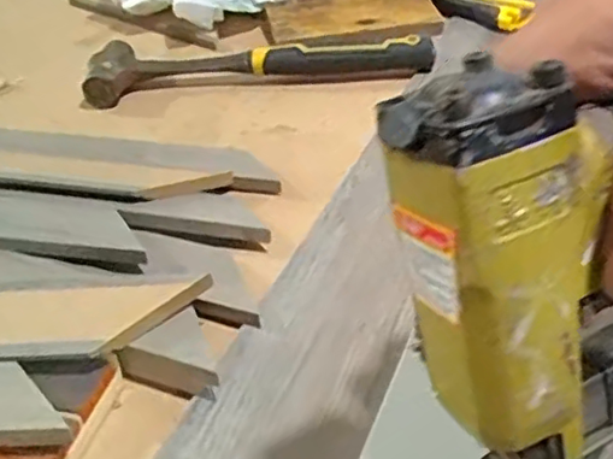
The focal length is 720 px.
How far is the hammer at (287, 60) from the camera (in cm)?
59.7
